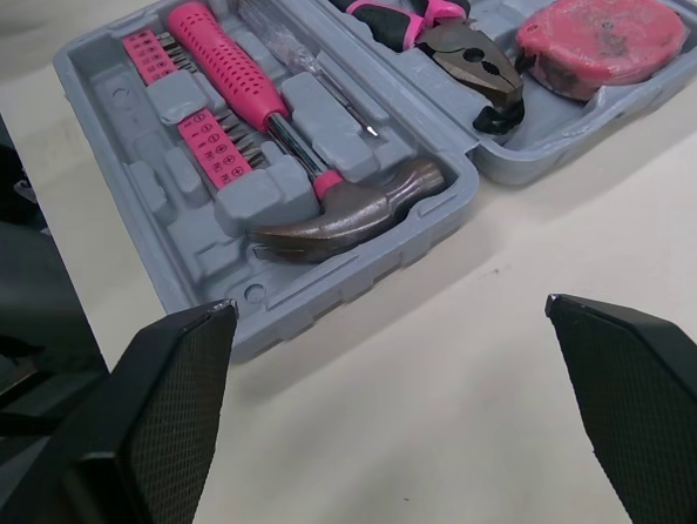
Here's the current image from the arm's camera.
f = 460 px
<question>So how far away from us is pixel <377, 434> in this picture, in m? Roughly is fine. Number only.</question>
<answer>0.14</answer>
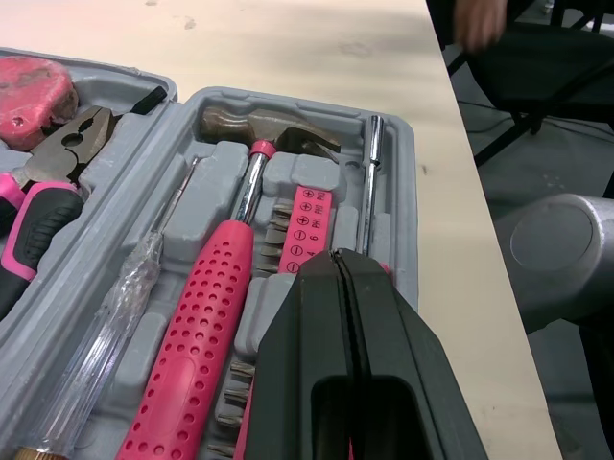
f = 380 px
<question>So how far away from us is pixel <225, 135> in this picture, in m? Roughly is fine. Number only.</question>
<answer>0.20</answer>
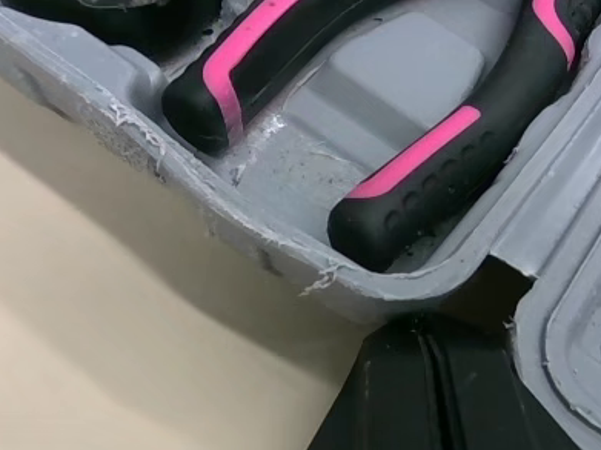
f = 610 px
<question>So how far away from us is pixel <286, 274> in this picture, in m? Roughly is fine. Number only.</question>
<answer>0.09</answer>
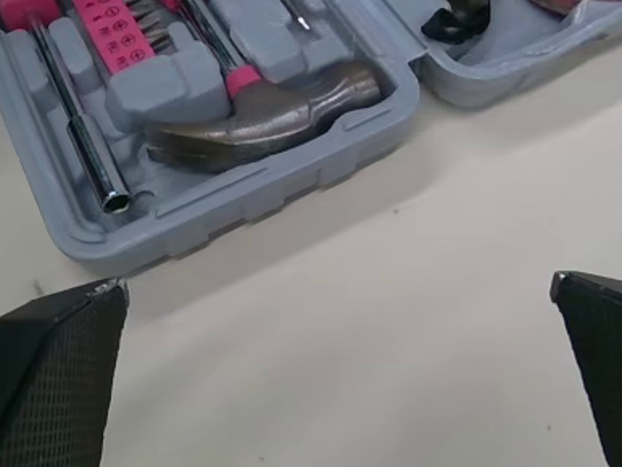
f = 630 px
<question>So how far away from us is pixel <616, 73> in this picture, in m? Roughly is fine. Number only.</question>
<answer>0.22</answer>
